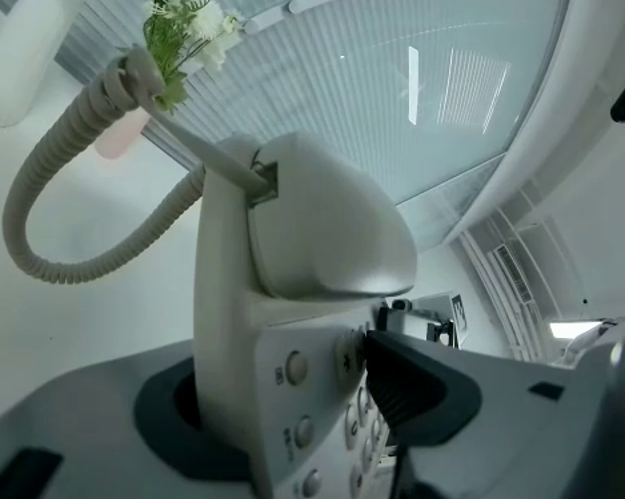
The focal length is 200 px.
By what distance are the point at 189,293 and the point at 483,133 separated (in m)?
1.406

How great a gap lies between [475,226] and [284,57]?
3549 mm

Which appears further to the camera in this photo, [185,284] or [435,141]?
[435,141]

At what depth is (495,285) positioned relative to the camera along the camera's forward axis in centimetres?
234.7

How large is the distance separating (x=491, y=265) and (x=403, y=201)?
2530 millimetres

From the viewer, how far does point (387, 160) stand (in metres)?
0.772

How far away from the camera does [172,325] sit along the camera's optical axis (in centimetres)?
27.4

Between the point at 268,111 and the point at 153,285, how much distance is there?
1.529ft

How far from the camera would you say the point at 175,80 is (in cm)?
19.2

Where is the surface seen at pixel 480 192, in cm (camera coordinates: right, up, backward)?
(158.6, 52.8, -152.4)

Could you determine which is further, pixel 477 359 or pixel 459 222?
pixel 459 222

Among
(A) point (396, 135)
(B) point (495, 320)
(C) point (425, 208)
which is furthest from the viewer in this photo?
(B) point (495, 320)

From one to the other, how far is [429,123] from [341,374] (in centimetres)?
90.3

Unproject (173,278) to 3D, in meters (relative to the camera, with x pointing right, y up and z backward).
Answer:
(-0.242, -0.053, -0.312)

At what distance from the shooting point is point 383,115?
0.558 meters

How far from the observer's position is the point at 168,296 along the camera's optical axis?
0.289 metres

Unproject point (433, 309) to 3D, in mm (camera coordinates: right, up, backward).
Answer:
(147, -74, -219)

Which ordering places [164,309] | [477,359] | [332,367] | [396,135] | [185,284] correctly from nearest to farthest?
[477,359] < [332,367] < [164,309] < [185,284] < [396,135]

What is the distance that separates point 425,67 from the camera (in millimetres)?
421

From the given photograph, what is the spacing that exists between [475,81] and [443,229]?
6.626ft

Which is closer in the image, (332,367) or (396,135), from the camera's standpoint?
(332,367)

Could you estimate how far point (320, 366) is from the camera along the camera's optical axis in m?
0.069

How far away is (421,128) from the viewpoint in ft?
2.151
